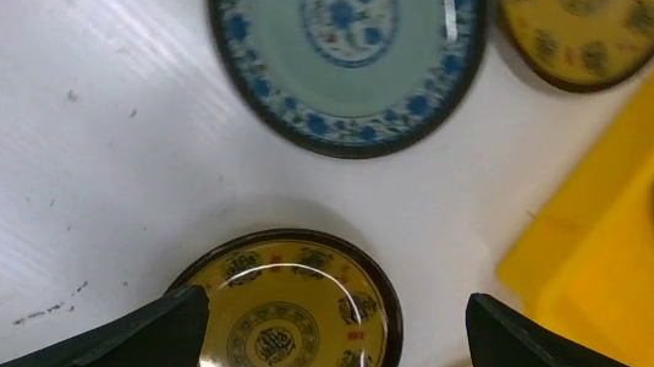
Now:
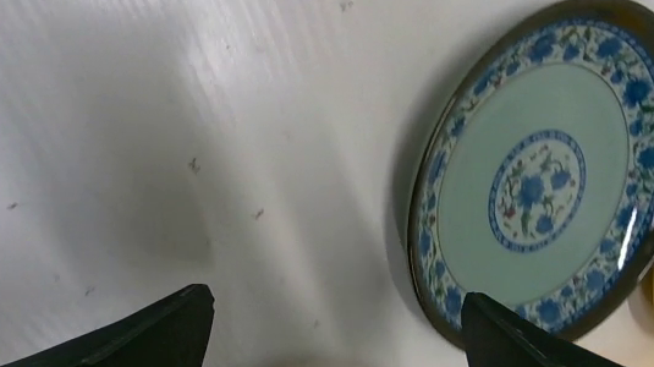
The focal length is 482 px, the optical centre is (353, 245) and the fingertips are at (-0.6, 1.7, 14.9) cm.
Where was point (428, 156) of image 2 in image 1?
[223, 21]
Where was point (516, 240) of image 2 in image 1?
[352, 58]
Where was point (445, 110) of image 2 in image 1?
out of view
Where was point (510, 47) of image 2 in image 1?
out of view
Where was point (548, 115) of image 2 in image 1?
out of view
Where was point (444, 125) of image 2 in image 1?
out of view
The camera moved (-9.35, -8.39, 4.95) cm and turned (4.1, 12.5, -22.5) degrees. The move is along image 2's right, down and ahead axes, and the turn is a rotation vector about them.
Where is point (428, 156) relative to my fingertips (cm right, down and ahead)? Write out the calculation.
In image 1: (223, 21)
Lens distortion: small
With the camera's turn undone = (223, 21) rotated by (-4.1, -12.5, 22.5) degrees = (207, -6)
Shift in x = 207 - 428 = -221 px
Pixels from centre = 207 - 353 = -146 px
Depth = (focal length × move right - pixels from centre × move ahead) / shift = (482 × (-9.35) - (-146) × 4.95) / (-221) = (-4506.7 - (-722.7)) / (-221) = -3784 / (-221) = 17.1 cm
Right of the camera = (x - centre x) × depth / focal length = (428 - 353) × 17.1 / 482 = 2.7 cm
Down from the camera = (y - centre y) × depth / focal length = (156 - 245) × 17.1 / 482 = -3.2 cm
Offset = (right, down, depth) - fingertips = (2.7, -3.2, 17.1) - (-0.6, 1.7, 14.9) = (3.3, -4.9, 2.2) cm
Would closing now pinch that exact spot? no
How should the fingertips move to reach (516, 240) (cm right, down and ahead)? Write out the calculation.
In image 1: (352, 58)
Lens distortion: small
With the camera's turn undone = (352, 58) rotated by (-4.1, -12.5, 22.5) degrees = (314, 88)
Shift in x = 314 - 516 = -202 px
Pixels from centre = 314 - 353 = -39 px
Depth = (focal length × move right - pixels from centre × move ahead) / shift = (482 × (-9.35) - (-39) × 4.95) / (-202) = (-4506.7 - (-193.05)) / (-202) = -4313.65 / (-202) = 21.4 cm
Right of the camera = (x - centre x) × depth / focal length = (516 - 353) × 21.4 / 482 = 7.2 cm
Down from the camera = (y - centre y) × depth / focal length = (240 - 245) × 21.4 / 482 = -0.2 cm
Offset = (right, down, depth) - fingertips = (7.2, -0.2, 21.4) - (-0.6, 1.7, 14.9) = (7.8, -1.9, 6.5) cm
Would closing now pinch that exact spot? no
